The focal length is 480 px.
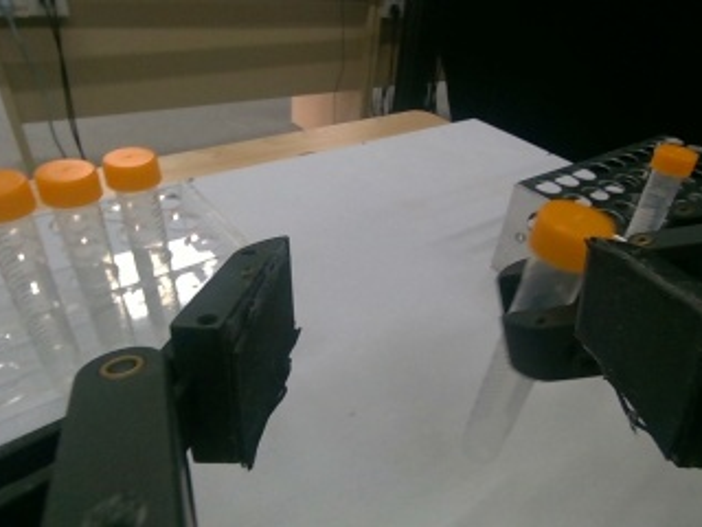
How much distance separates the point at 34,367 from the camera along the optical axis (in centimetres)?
21.6

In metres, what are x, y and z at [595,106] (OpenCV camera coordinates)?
(0.570, -0.366, 1.065)

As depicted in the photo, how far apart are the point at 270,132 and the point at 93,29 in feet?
3.40

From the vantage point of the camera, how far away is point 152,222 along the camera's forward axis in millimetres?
214

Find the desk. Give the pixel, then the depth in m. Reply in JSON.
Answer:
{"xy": [395, 220], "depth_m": 0.414}

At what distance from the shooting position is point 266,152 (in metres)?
0.55

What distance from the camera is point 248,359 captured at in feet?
0.26

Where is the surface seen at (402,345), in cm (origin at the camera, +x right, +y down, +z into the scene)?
(3.2, 5.1, 29.4)

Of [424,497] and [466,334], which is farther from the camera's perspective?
[466,334]

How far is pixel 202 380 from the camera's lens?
0.08 m

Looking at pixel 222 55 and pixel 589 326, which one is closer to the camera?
pixel 589 326

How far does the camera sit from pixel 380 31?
1.73 meters

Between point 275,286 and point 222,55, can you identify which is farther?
point 222,55

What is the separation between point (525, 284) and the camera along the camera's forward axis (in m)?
0.14

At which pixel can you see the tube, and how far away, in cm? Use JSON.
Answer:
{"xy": [551, 282], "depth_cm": 12.9}

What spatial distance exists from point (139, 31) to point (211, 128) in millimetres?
933

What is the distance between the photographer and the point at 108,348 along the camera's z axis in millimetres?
232

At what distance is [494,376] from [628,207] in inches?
8.52

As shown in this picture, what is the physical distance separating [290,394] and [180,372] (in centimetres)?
19.1
